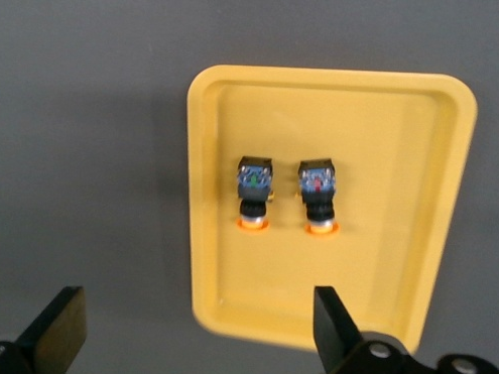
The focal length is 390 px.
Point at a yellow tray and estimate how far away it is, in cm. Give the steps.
Pixel: (394, 130)
Endpoints: (190, 203), (451, 215)
Span in pixels = √((451 - 190)² + (215 - 203)²) = 261 px
Real span ≈ 26.5 cm
Distance = focal length · real span / span in pixels = 390 · 26.5 / 261 = 39.6 cm
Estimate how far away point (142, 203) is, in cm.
48.6
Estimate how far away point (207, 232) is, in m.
0.460
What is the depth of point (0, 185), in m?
0.527
